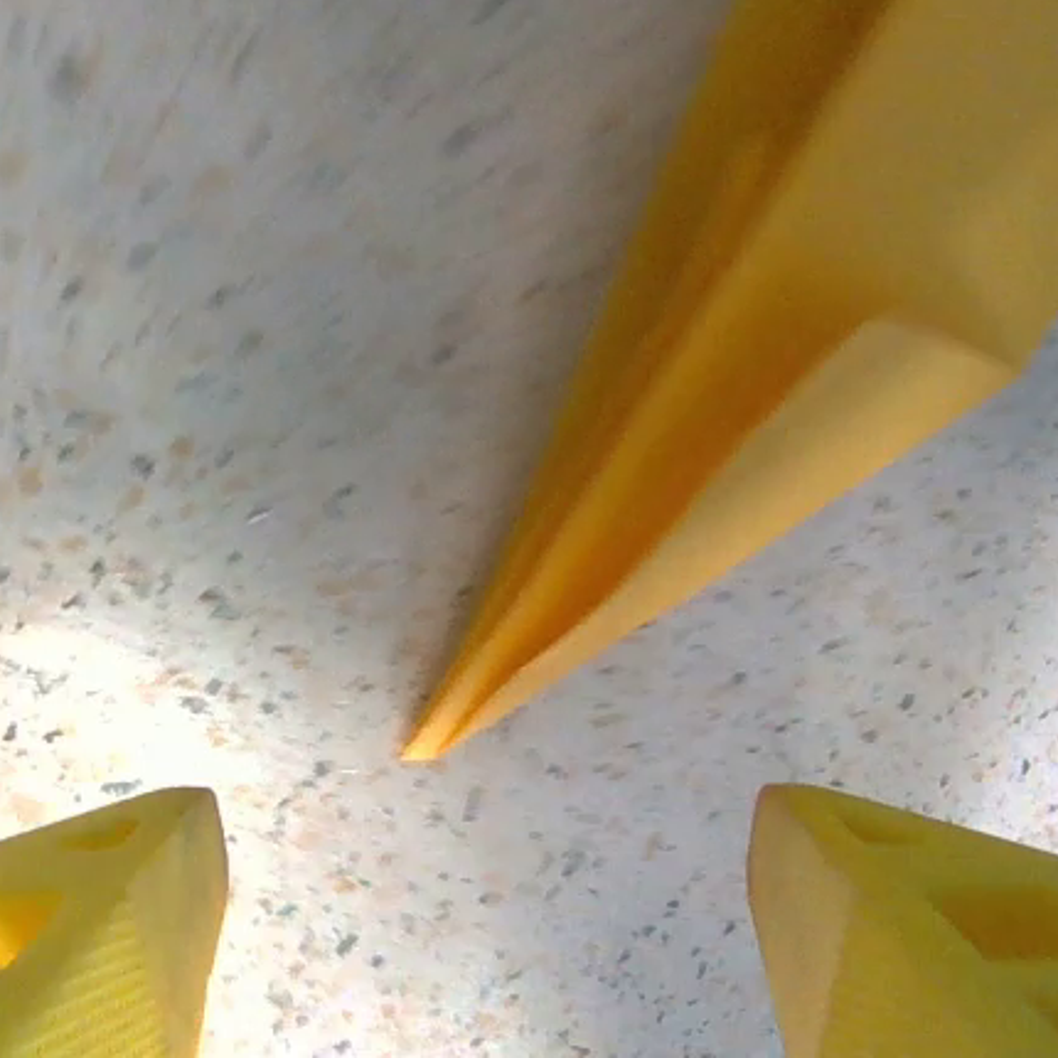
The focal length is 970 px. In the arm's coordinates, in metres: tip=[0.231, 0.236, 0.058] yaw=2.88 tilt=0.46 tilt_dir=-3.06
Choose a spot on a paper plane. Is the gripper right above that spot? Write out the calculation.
Paper plane: at (840, 198)
Where the gripper would land: (337, 628)
Error right in the picture ~ 0.080 m
Error up in the picture ~ 0.057 m
Picture right, in the arm's axes = (cos(yaw), sin(yaw)) = (cos(2.88), sin(2.88)) = (-0.966, 0.259)
Picture up, in the arm's axes = (-sin(yaw), cos(yaw)) = (-0.259, -0.966)
Move = error right * picture right + error up * picture up = 0.080 * (-0.966, 0.259) + 0.057 * (-0.259, -0.966) = (-0.092, -0.034) m
Goal = tip + move = (0.231, 0.236) + (-0.092, -0.034) = (0.139, 0.202) m
Length of the move = sqrt((-0.092)**2 + (-0.034)**2) = 0.098 m
Lined up (within 0.02 m)? 0.098 >= 0.02, so no
